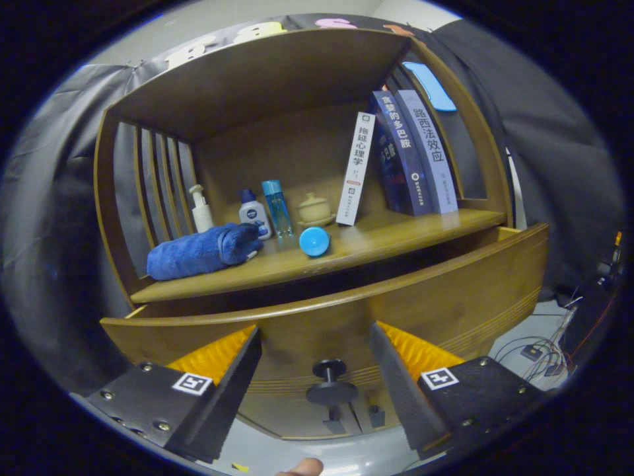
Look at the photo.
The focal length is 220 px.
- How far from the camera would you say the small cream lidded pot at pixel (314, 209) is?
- 17.7 in
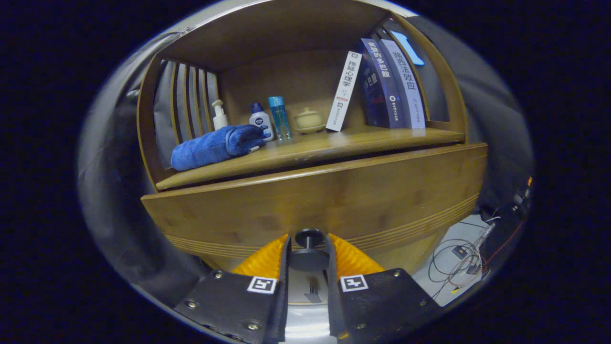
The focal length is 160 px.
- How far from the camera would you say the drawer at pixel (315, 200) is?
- 5.1 in
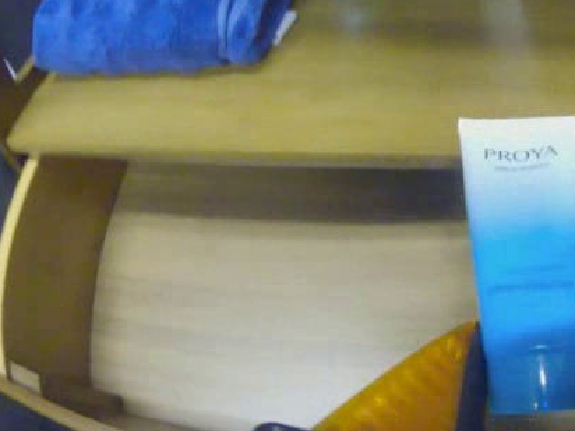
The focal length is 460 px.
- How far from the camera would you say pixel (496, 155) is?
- 4.9 in
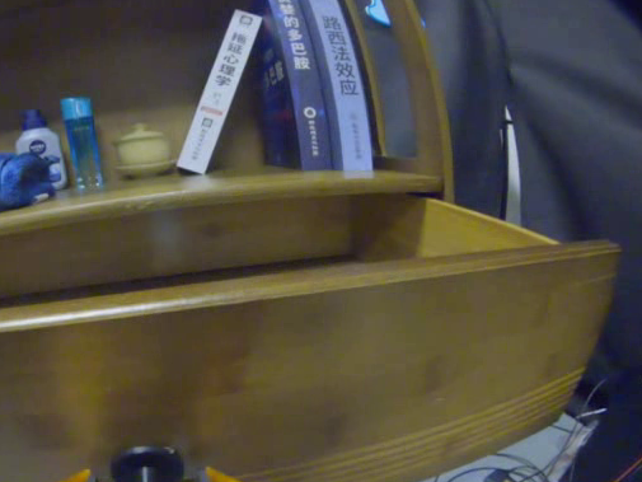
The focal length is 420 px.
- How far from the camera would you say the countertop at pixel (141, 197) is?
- 10.6 in
